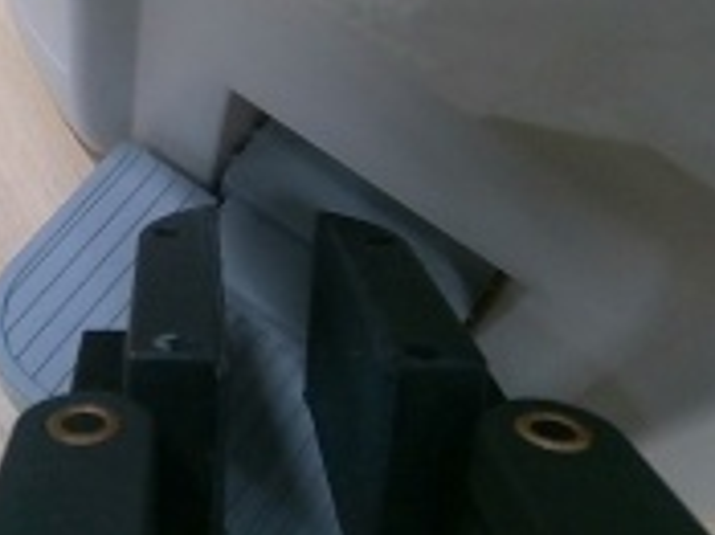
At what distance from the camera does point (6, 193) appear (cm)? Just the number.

12.5

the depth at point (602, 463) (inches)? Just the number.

2.7

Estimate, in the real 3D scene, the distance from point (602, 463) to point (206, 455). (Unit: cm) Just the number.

2.9

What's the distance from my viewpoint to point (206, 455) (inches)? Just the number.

2.8

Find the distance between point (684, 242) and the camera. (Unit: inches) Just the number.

2.6

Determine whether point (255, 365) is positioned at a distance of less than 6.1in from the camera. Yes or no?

yes

